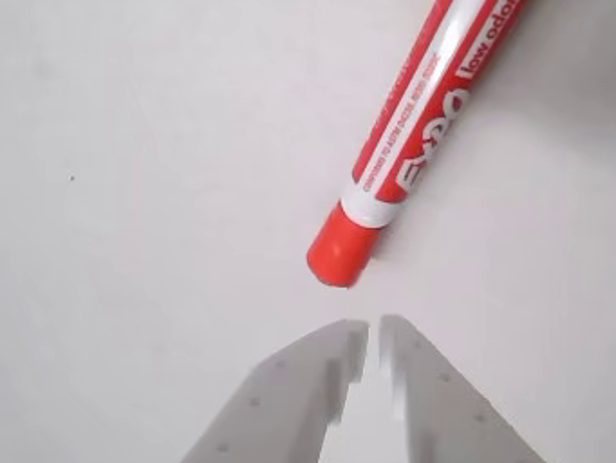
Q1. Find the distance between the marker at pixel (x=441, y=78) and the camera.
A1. 0.123 meters

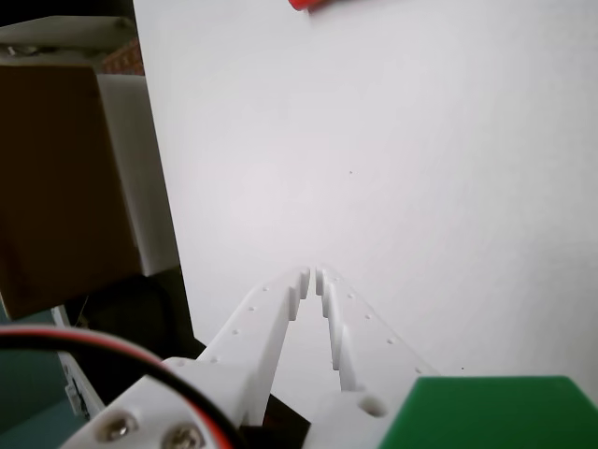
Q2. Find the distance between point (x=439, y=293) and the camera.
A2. 0.230 meters

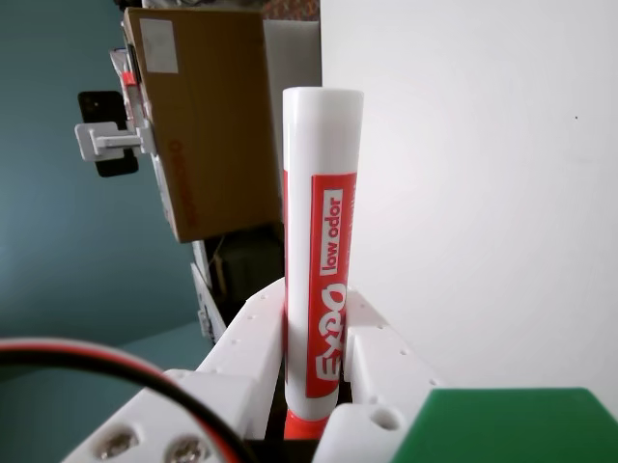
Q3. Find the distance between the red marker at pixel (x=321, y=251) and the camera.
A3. 0.097 meters

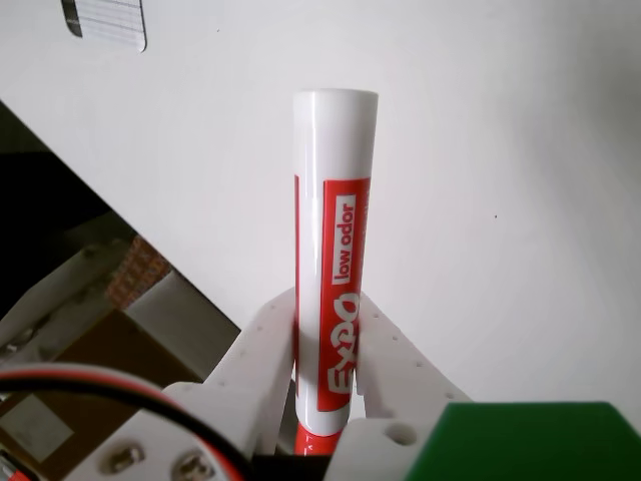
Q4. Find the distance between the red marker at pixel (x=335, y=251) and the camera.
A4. 0.095 meters

